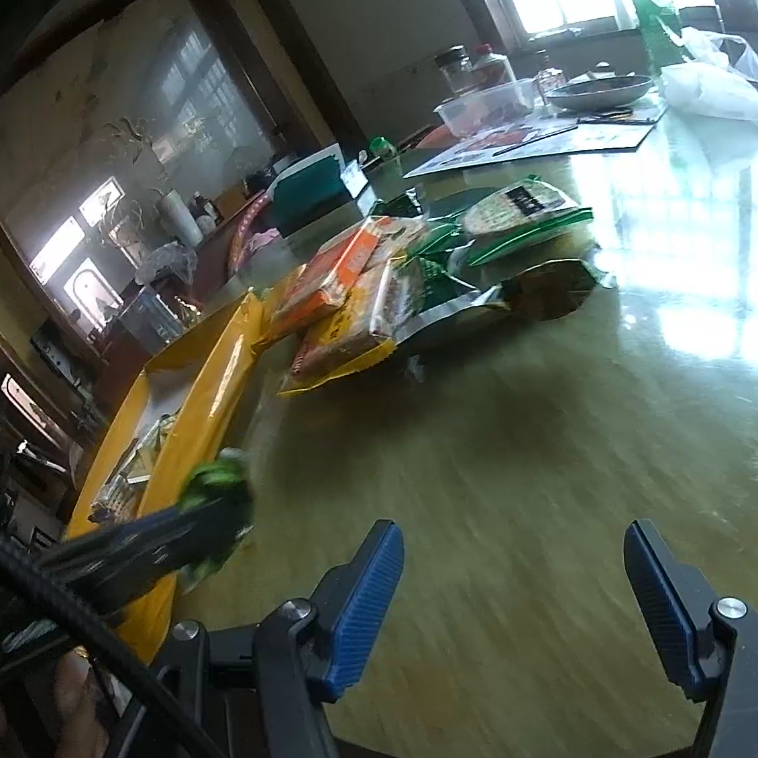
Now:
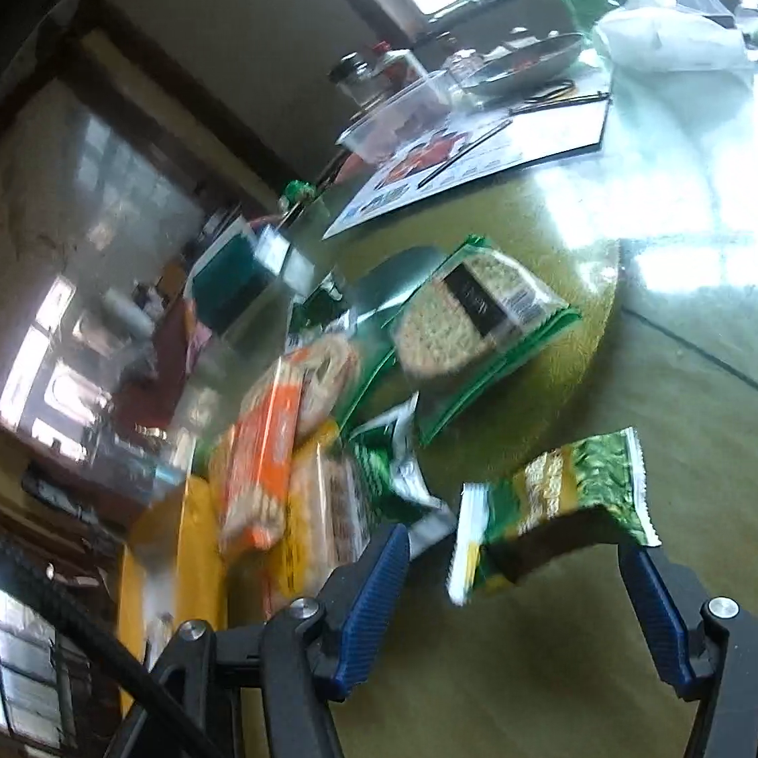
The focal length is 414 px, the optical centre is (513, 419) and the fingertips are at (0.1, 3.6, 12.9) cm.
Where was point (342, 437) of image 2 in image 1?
[410, 258]
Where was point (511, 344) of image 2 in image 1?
[545, 219]
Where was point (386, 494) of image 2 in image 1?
[437, 279]
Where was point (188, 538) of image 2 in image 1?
[231, 335]
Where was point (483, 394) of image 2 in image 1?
[520, 246]
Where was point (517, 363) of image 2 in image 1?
[545, 235]
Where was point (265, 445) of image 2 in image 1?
[342, 259]
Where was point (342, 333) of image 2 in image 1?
[417, 219]
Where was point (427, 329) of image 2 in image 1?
[488, 214]
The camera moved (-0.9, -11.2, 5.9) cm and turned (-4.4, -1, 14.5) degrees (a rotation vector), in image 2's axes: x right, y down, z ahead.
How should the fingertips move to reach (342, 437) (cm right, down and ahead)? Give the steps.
Same point in image 1: (410, 258)
Lens distortion: small
With the camera's turn undone = (410, 258) rotated by (4.4, 1, -14.5) degrees = (373, 253)
Shift in y = 253 − 437 = -184 px
Pixels from centre = 253 − 419 = -166 px
Depth = (focal length × move down − pixels from centre × move ahead) / shift = (414 × (-11.2) − (-166) × 5.9) / (-184) = (-4636.8 − (-979.4)) / (-184) = -3657.4 / (-184) = 19.9 cm
Right of the camera ≈ -8.7 cm
Down from the camera ≈ 0.9 cm
From the fingertips = (right, down, depth) − fingertips = (-8.7, 0.9, 19.9) − (0.1, 3.6, 12.9) = (-8.8, -2.7, 7.0) cm
Between the fingers? no
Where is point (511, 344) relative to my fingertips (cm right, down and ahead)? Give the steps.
Same point in image 1: (545, 219)
Lens distortion: too large to triangulate
Estimated depth ≈ 16.6 cm
Right of the camera = (x − centre x) × depth / focal length = (511 − 513) × 16.6 / 414 = -0.1 cm
Down from the camera = (y − centre y) × depth / focal length = (344 − 419) × 16.6 / 414 = -3.0 cm
From the fingertips = (right, down, depth) − fingertips = (-0.1, -3.0, 16.6) − (0.1, 3.6, 12.9) = (-0.2, -6.6, 3.7) cm
Between the fingers? no
